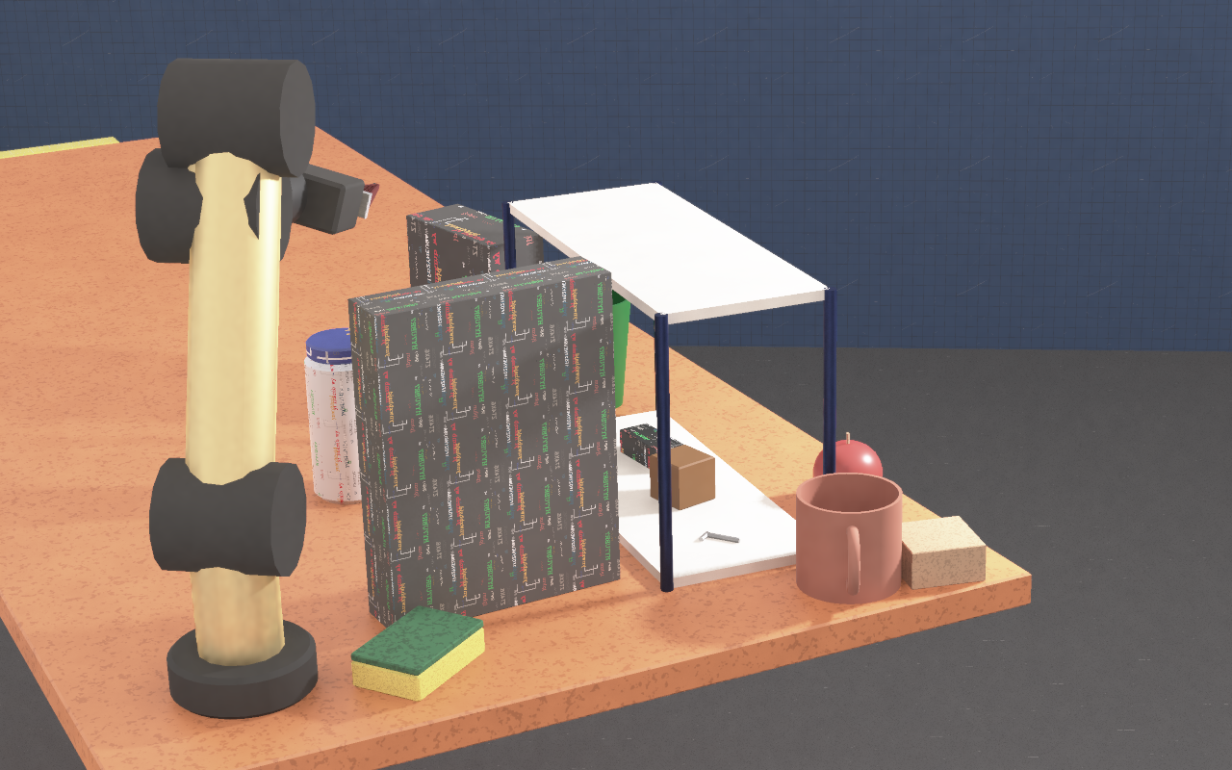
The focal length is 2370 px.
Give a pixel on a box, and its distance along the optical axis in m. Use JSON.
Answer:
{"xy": [487, 439], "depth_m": 1.917}

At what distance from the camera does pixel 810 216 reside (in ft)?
17.271

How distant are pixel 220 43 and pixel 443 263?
10.000 ft

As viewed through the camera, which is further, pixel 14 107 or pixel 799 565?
pixel 14 107

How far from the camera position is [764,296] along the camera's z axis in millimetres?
1954

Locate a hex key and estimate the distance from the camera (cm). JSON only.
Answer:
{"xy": [719, 537], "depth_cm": 207.1}

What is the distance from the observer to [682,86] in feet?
17.040

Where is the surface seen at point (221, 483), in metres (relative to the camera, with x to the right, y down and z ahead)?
(-0.295, 0.074, 1.770)

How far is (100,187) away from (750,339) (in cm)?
234.2

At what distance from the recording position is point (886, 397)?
5.057 m

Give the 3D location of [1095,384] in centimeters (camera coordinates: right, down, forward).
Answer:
(103.2, -0.1, 509.4)

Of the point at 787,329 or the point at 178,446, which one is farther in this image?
the point at 787,329

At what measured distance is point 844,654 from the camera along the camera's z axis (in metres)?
3.924

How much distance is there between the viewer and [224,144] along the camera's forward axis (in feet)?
5.761

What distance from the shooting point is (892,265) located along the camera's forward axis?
17.332ft

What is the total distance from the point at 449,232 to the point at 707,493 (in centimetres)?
40.7

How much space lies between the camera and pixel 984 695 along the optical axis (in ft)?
12.394

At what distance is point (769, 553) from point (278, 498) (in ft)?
1.558

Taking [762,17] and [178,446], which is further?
[762,17]
